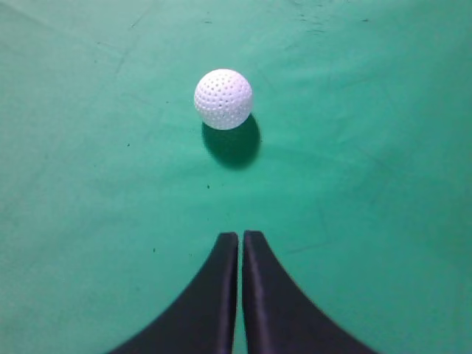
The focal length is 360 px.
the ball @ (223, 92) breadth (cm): 3.9
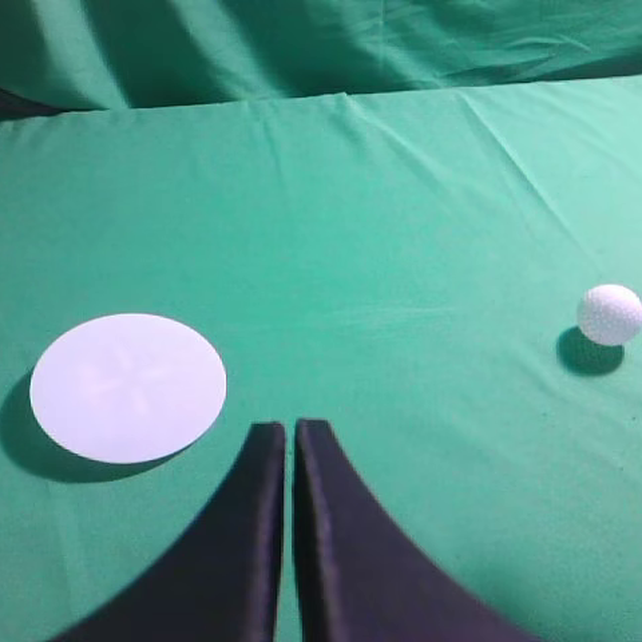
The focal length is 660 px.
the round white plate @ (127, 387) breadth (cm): 11.6
